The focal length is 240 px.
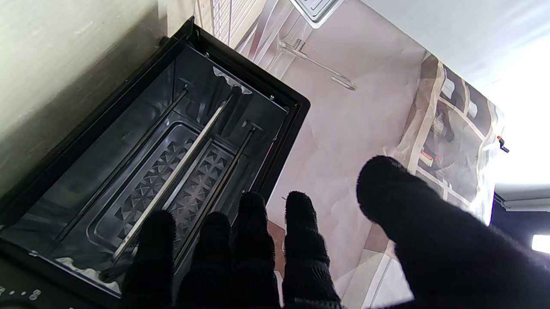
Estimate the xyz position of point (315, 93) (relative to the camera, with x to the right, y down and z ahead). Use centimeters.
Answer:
(12.9, -19.9, 76.8)

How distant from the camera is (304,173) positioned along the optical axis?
0.67 metres

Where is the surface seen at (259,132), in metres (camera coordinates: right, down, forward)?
(-0.023, -0.032, 0.345)

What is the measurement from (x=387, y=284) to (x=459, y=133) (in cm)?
59.5

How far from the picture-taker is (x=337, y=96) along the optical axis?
2.591ft

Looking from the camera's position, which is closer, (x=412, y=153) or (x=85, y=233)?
(x=85, y=233)

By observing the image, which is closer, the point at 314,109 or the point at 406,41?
the point at 314,109

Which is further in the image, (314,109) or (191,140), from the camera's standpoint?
(314,109)

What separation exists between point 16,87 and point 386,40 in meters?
1.04

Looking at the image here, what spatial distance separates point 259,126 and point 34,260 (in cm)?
25.8

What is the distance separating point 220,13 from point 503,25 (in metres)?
1.03

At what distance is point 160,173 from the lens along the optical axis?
1.157ft

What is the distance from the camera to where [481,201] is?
0.84 meters

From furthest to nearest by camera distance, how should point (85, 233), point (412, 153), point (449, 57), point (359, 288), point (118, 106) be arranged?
point (449, 57)
point (412, 153)
point (359, 288)
point (85, 233)
point (118, 106)

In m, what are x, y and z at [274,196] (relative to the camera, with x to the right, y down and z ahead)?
(-0.003, 0.108, 0.617)

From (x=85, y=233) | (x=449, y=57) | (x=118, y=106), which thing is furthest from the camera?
(x=449, y=57)

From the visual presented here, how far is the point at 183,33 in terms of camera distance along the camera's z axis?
0.25 metres

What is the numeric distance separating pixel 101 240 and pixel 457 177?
3.307 ft

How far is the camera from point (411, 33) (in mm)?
972

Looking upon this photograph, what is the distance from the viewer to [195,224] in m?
0.34

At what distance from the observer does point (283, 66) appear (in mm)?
759

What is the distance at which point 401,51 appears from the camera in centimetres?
90.9

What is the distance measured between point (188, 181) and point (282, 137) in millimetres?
191
